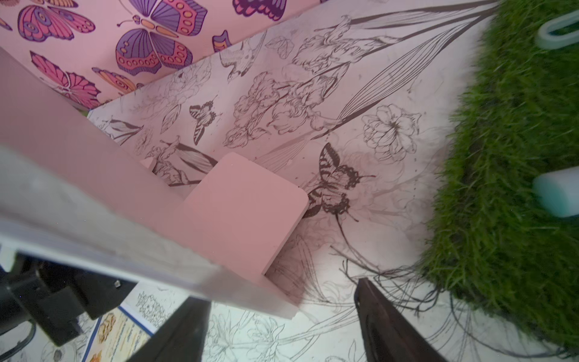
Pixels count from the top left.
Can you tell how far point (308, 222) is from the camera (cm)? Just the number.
21.8

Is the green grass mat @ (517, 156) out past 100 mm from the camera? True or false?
true

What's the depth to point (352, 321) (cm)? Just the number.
17.2

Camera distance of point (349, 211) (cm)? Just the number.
20.4

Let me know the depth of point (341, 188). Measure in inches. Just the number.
8.5

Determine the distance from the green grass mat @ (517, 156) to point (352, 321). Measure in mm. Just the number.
167

